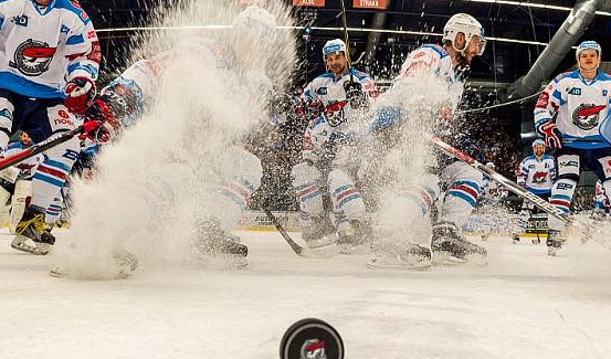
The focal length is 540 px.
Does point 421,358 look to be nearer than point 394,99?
Yes

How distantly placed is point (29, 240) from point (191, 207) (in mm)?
1574

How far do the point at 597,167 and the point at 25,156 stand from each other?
471 centimetres

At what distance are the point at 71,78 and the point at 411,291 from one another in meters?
2.37

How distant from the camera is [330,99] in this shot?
16.7ft

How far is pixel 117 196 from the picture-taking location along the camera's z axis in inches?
82.0

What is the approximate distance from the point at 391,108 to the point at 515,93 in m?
15.5

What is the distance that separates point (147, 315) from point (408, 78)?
2.40 m

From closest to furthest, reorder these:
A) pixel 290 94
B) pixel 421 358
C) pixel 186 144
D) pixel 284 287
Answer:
pixel 421 358
pixel 284 287
pixel 186 144
pixel 290 94

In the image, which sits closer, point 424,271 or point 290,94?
point 424,271

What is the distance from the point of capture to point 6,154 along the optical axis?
3.51 metres

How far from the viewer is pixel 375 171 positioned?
14.5 feet

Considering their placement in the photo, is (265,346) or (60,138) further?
(60,138)

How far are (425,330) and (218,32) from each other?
2.03 metres

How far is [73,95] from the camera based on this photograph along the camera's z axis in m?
3.13

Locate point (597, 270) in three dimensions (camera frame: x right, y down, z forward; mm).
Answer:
(1595, 494, 3005)

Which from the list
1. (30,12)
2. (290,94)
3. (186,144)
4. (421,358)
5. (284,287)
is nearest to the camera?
(421,358)

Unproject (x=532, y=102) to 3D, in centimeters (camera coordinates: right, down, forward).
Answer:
(747, -256, 1791)

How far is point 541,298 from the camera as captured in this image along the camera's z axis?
188cm

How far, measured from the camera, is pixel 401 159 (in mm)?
3695

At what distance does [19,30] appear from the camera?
316cm

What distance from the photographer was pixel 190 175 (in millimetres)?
2556

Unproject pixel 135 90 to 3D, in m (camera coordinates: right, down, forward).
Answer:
(-0.75, -0.40, 2.39)
